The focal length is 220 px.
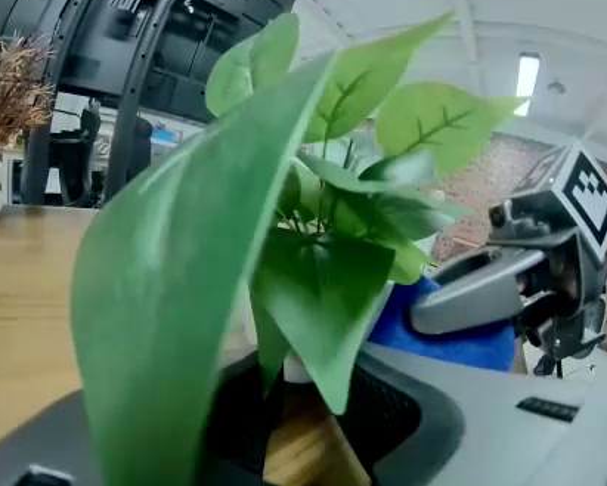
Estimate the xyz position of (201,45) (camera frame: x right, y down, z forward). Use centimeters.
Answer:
(-32.6, -63.2, 52.9)

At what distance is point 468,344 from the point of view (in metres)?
0.114

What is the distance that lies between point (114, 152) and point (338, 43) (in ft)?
10.757

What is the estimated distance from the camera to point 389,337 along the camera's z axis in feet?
0.442

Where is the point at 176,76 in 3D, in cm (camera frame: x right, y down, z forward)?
(-38.1, -49.9, 51.6)

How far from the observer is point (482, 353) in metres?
0.107

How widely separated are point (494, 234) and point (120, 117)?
714 millimetres

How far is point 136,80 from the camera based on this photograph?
15.18 inches

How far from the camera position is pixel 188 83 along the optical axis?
0.547m

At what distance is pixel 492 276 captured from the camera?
11.1 centimetres

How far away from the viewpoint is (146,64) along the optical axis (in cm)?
38.5

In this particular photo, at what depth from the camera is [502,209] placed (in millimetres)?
153

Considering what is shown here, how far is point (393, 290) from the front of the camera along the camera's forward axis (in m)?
0.155

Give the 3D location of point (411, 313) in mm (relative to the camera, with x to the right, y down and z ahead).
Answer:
(70, 46, 133)
